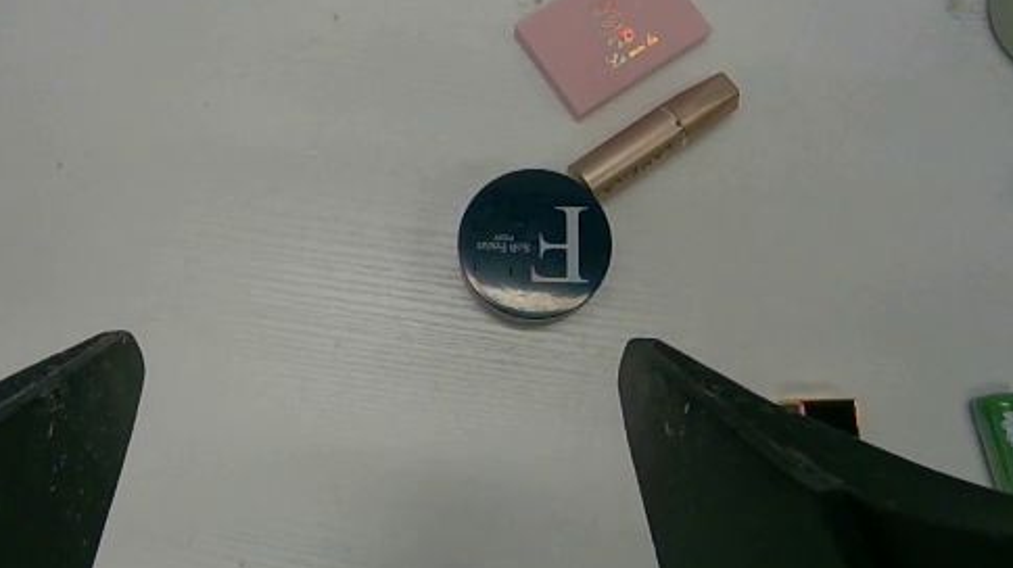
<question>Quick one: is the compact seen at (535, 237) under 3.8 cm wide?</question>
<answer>Nope.</answer>
